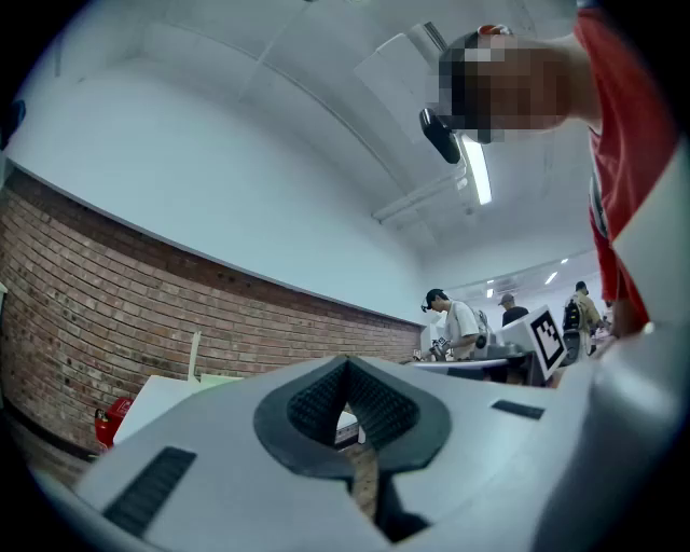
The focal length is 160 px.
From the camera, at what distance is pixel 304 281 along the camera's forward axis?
121.4 cm

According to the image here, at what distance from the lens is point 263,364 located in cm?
95.6

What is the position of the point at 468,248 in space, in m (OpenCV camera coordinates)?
(2.511, -0.576, 2.828)

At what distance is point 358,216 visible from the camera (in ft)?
6.578

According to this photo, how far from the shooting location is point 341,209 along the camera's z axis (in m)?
1.776

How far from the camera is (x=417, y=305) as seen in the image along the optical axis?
273.3 cm

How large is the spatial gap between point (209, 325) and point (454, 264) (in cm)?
376.7

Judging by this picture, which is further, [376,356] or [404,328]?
[404,328]

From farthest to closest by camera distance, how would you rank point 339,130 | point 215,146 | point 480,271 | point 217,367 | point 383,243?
point 480,271 → point 383,243 → point 339,130 → point 215,146 → point 217,367

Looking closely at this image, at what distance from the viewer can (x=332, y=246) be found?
153.5 cm

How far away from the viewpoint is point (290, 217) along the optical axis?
125.5 cm

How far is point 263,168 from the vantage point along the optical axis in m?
1.140

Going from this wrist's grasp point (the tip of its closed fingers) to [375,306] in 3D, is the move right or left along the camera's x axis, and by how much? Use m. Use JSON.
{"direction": "right", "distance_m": 0.341}

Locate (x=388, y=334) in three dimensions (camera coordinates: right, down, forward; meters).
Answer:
(0.595, 0.788, 2.102)

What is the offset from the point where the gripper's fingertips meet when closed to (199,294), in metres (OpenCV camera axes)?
(-0.878, 0.055, 0.680)

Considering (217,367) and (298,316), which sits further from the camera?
(298,316)

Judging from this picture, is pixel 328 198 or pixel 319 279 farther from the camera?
pixel 328 198

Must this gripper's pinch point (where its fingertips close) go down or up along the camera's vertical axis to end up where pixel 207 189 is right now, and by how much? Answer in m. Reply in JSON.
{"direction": "up", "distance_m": 0.624}

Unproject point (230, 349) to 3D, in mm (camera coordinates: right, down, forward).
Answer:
(-706, 452, 837)

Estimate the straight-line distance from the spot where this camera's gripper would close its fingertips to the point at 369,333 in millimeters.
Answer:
1834

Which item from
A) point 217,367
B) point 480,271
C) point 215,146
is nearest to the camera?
point 217,367

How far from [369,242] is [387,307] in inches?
34.04

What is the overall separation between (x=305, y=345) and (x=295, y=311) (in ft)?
0.947

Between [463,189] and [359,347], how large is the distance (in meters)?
2.492

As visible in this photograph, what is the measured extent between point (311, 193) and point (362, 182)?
109.2 centimetres

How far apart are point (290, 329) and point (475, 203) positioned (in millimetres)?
2946

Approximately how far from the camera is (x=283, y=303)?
3.888 ft
